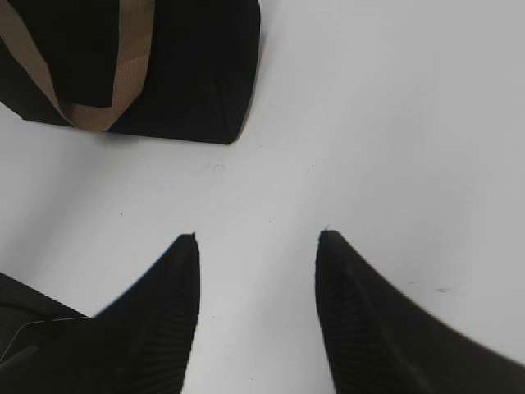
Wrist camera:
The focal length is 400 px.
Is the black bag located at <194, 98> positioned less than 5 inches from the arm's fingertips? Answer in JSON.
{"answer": false}
